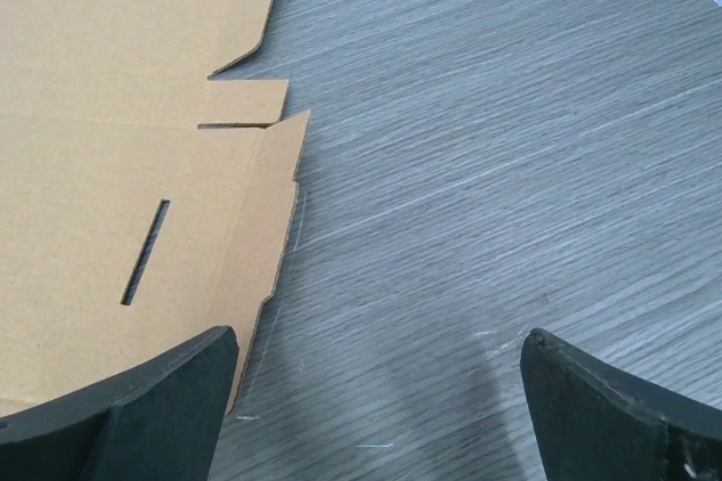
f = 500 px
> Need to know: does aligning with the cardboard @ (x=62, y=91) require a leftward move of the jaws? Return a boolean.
true
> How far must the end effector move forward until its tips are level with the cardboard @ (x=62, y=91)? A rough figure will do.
15 centimetres
